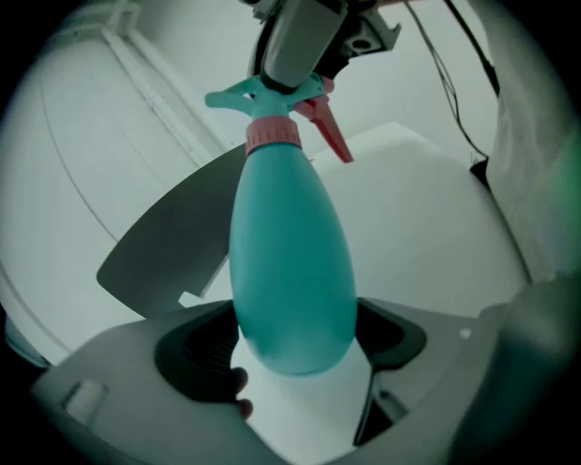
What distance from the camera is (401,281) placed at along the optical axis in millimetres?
114

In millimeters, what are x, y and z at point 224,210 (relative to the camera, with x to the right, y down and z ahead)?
(-212, -66, 401)

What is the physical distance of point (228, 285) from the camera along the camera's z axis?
0.286 meters

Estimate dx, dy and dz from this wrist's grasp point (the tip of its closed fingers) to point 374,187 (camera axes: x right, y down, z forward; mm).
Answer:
(158, -142, 136)

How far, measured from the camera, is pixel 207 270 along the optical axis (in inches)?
13.09

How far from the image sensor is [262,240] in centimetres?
5.3

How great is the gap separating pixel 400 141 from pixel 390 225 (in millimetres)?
372

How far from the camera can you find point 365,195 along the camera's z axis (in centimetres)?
24.5

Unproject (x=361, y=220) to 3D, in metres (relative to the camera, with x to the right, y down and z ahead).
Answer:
(0.113, -0.018, 0.208)

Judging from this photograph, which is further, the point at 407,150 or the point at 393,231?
the point at 407,150

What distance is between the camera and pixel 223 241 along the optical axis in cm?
38.8

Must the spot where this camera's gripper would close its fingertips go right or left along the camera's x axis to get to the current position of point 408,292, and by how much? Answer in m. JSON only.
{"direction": "right", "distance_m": 0.105}

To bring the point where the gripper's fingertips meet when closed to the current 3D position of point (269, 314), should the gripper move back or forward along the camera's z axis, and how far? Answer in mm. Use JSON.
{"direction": "back", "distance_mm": 58}

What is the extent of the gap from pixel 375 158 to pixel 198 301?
0.609 meters

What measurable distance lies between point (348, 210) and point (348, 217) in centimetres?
2.2

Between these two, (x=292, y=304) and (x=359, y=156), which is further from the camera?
(x=359, y=156)

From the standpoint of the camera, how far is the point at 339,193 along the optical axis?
0.299m

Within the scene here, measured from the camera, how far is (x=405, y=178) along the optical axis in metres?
0.211

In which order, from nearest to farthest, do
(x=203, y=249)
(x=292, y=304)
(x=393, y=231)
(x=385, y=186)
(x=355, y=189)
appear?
(x=292, y=304) → (x=393, y=231) → (x=385, y=186) → (x=355, y=189) → (x=203, y=249)

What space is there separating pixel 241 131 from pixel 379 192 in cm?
81.9

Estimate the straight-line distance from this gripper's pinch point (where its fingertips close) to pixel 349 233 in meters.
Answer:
0.134

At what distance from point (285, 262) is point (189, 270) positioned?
1.199 ft

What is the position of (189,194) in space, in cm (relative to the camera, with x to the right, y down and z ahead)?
(-27.9, -9.9, 31.3)

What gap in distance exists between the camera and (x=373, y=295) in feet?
0.402

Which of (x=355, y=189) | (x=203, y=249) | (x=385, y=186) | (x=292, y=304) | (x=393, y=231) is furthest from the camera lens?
(x=203, y=249)

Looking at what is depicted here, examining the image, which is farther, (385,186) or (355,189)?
(355,189)

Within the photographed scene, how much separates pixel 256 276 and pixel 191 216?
371mm
